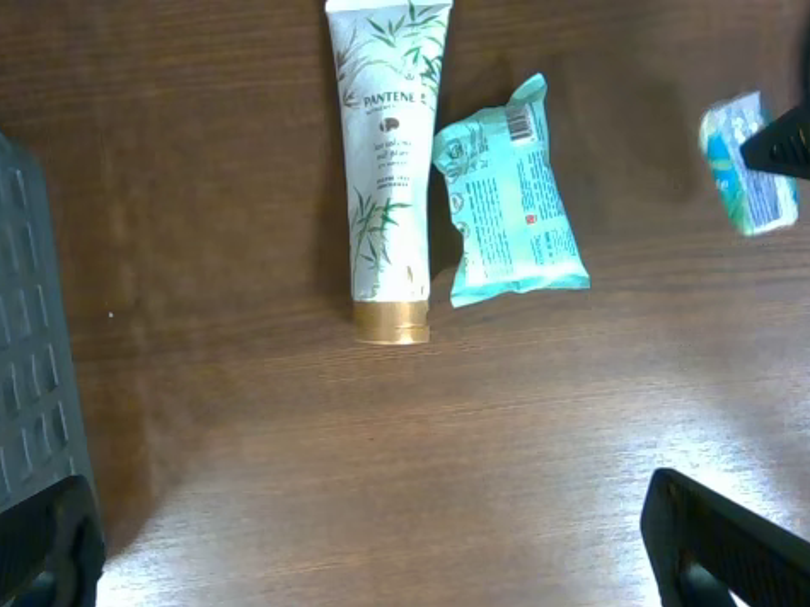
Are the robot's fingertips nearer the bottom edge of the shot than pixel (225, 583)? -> No.
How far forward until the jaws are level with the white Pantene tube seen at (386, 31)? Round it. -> About 30 cm.
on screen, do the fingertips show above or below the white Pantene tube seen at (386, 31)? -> Below.
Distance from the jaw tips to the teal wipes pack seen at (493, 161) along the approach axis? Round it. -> About 26 cm.
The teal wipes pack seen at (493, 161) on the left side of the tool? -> No.
